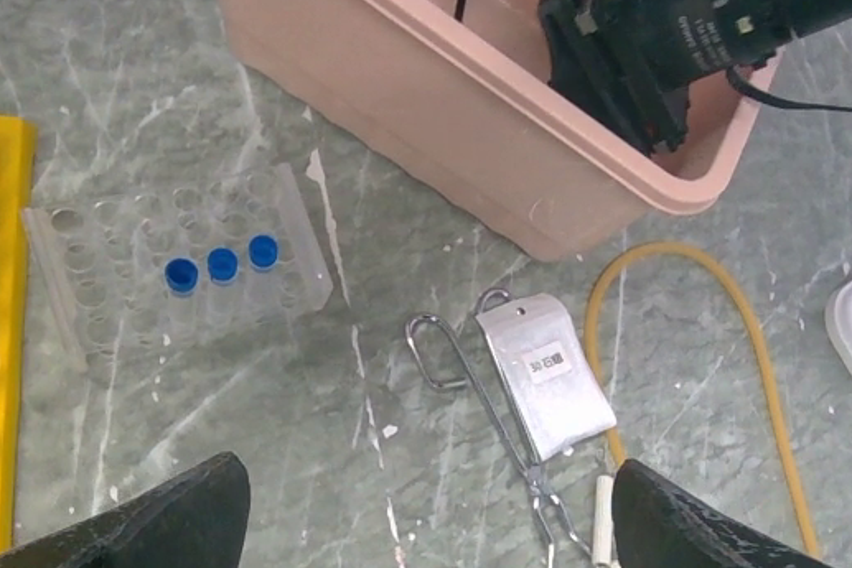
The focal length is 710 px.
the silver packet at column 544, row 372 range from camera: 43.4 centimeters
